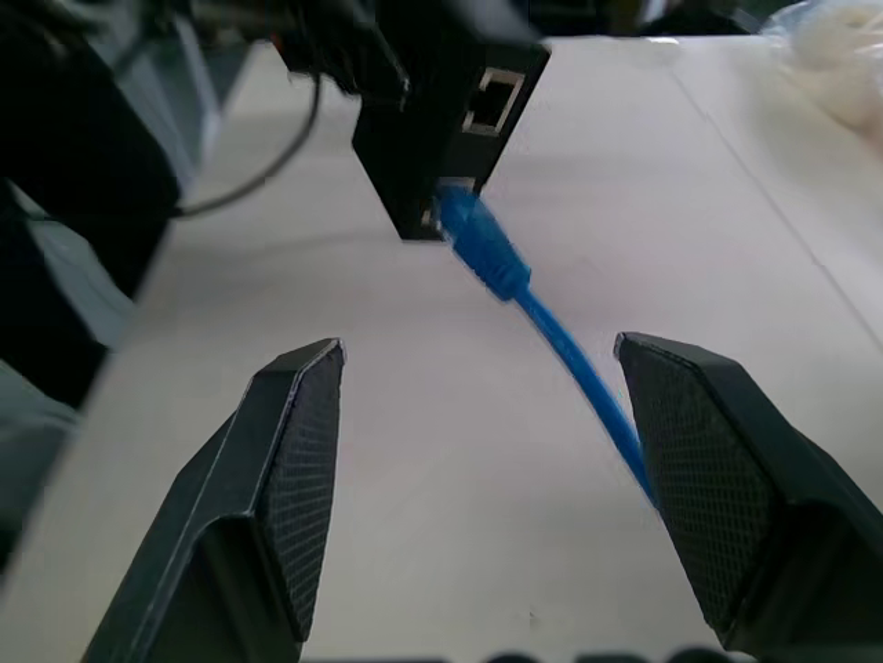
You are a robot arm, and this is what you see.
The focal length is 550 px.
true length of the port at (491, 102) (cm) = 1.4
